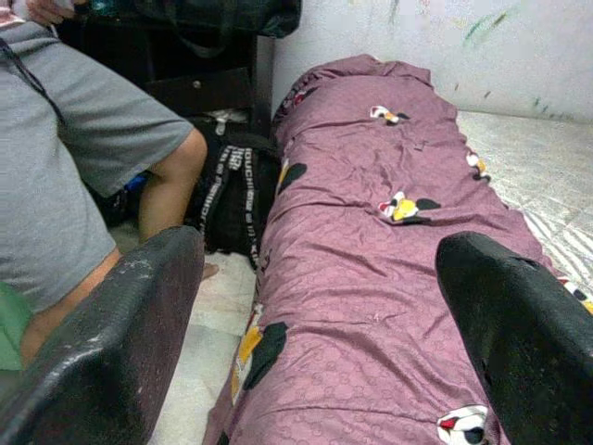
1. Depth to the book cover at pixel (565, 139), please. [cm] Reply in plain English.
The camera can't see the book cover from here.
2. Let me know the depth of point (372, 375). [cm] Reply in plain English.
The camera is separated from point (372, 375) by 45.0 centimetres.
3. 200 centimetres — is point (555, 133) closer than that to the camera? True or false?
true
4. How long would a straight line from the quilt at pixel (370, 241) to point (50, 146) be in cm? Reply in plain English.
The quilt at pixel (370, 241) and point (50, 146) are 52.4 centimetres apart.
